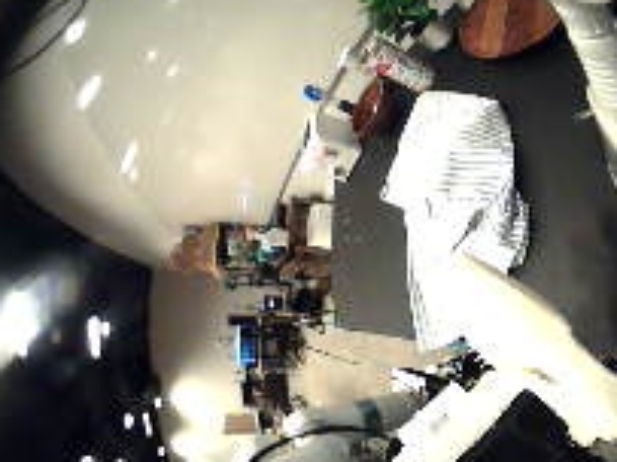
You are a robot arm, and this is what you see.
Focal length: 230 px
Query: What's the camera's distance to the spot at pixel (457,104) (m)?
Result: 0.383 m.
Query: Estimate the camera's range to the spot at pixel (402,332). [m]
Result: 0.453 m.
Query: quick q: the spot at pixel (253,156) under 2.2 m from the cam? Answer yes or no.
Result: Yes.
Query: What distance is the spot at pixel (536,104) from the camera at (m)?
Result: 0.219 m.
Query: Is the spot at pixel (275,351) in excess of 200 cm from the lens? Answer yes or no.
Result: Yes.
